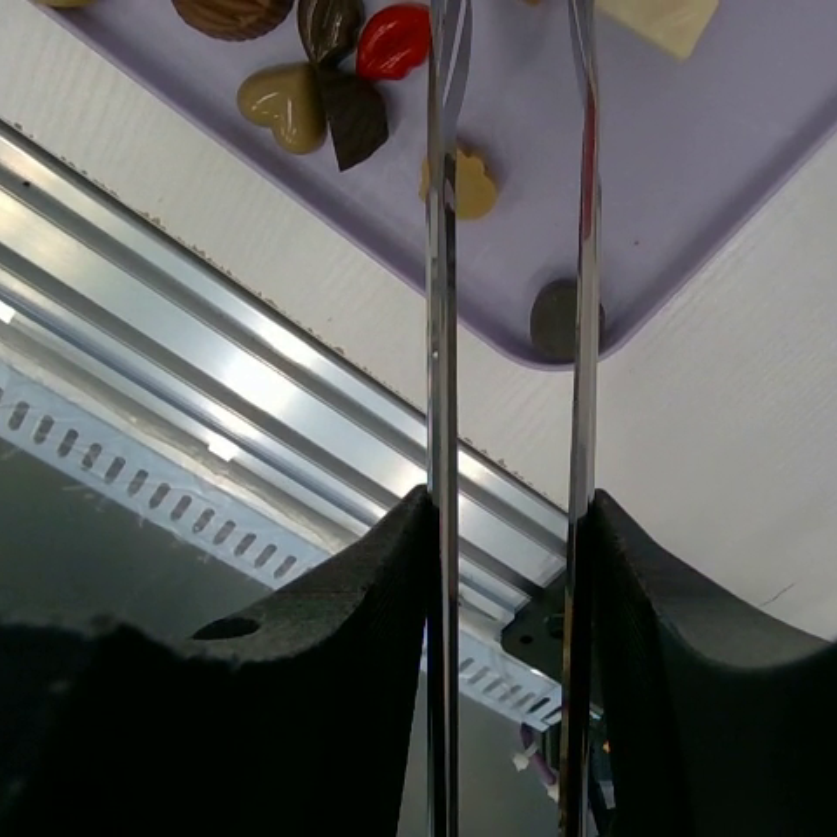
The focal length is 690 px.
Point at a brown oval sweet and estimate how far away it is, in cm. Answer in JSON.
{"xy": [278, 96], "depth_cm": 21.8}
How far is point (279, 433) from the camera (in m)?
0.297
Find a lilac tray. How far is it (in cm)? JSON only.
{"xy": [703, 135], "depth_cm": 23.0}
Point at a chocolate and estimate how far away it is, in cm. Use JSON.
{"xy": [316, 34], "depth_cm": 20.8}
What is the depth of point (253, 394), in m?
0.288
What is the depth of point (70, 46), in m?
0.223
